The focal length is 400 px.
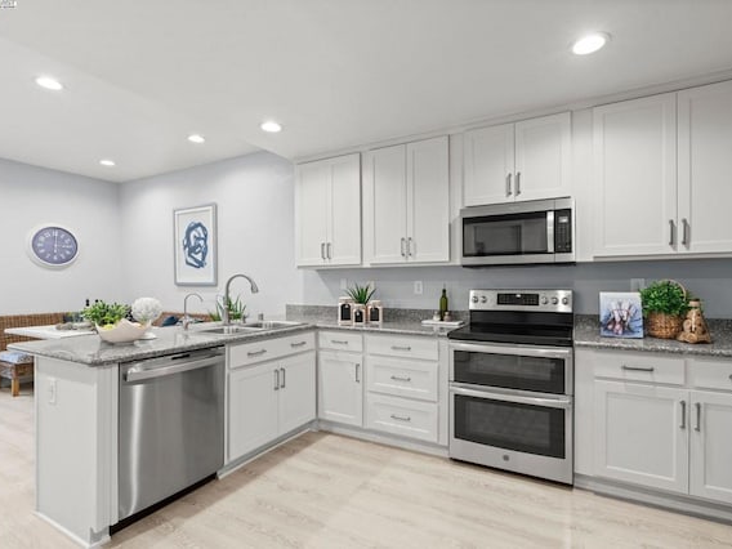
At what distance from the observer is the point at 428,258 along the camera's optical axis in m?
3.10

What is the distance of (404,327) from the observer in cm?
303

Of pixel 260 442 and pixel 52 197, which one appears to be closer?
pixel 260 442

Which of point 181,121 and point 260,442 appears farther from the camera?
point 181,121

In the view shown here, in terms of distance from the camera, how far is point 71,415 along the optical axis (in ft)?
6.49

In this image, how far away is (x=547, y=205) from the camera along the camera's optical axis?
2.60 m

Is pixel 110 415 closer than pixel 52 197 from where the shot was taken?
Yes

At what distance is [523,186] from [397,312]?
152 cm

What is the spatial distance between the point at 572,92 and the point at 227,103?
2236 millimetres

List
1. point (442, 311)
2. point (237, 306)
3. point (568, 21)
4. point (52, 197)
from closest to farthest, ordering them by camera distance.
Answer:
point (568, 21) → point (442, 311) → point (237, 306) → point (52, 197)

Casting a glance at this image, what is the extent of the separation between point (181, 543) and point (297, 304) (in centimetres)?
241

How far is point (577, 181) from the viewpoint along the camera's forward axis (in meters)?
2.55

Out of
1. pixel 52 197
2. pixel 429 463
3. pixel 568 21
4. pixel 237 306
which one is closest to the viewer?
pixel 568 21

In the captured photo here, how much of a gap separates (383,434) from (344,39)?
2.64m

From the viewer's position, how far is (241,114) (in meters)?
2.84

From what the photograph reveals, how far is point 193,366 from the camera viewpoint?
230cm

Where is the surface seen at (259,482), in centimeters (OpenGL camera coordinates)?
(-66, -130, -250)

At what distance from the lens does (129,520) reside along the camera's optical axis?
6.88 ft

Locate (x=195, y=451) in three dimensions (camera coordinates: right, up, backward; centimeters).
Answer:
(-99, -103, -234)

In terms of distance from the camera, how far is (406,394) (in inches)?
114

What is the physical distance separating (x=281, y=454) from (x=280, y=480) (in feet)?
1.24

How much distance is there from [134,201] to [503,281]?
5165 mm

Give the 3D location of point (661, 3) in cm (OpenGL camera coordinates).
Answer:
(127, 116, -165)
